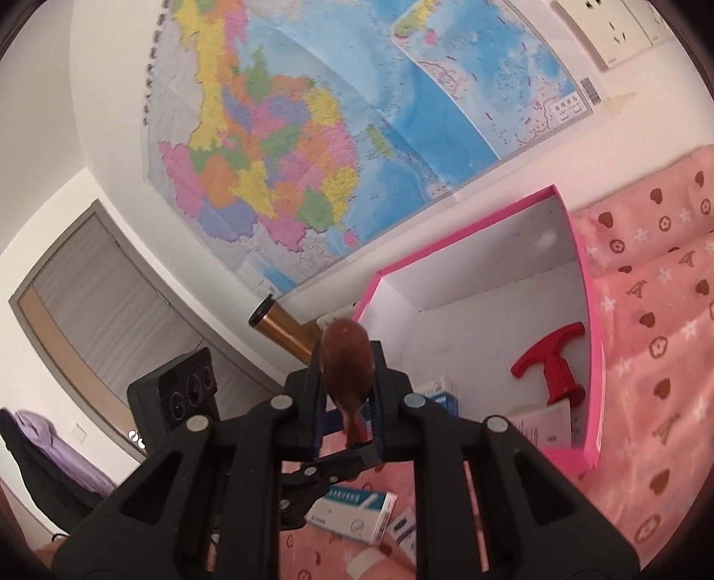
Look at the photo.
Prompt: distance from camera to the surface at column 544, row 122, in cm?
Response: Its depth is about 18.9cm.

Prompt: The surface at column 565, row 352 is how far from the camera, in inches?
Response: I'd say 7.4in.

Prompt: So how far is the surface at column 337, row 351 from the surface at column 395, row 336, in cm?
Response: That's roughly 34.4cm.

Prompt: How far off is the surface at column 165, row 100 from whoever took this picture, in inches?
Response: Roughly 16.0in.

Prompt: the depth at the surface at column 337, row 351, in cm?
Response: Its depth is about 8.0cm.

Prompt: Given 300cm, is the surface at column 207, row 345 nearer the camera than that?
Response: yes

